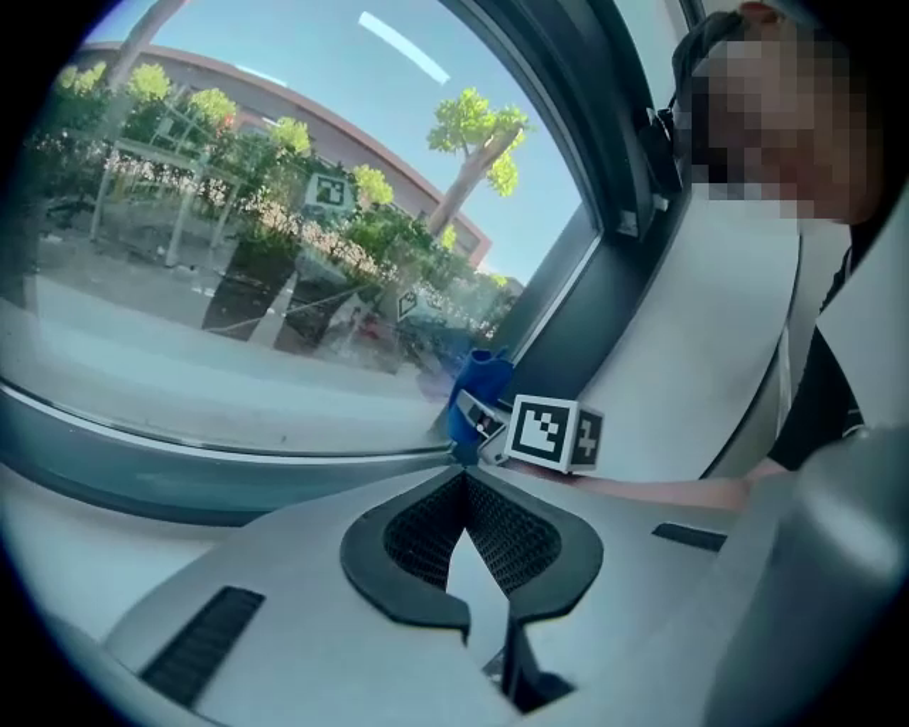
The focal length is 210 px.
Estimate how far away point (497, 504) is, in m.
0.08
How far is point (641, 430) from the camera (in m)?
0.28
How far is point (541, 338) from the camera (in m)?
0.41
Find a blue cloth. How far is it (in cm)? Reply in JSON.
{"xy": [485, 376], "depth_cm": 30.2}
